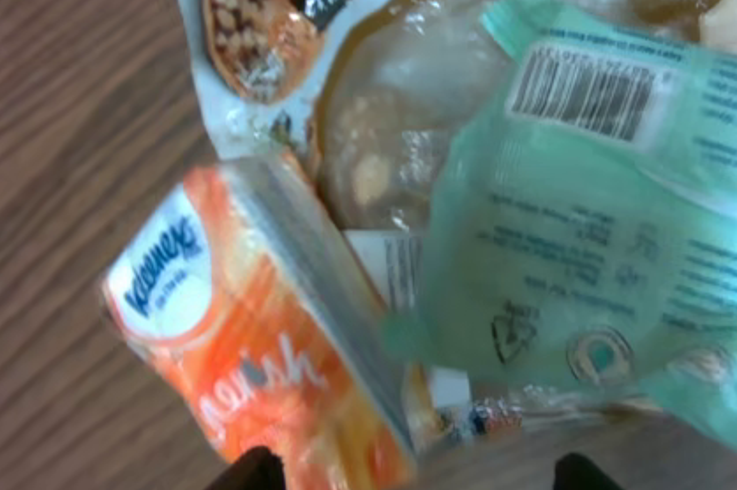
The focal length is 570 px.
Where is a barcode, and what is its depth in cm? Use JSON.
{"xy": [588, 90], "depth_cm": 10.8}
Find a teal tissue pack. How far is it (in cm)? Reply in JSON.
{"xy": [713, 238], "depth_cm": 10.6}
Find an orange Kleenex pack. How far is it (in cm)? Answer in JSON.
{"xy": [244, 302], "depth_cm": 12.0}
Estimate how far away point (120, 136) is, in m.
0.171
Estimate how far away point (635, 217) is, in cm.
10.7
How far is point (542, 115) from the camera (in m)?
0.110
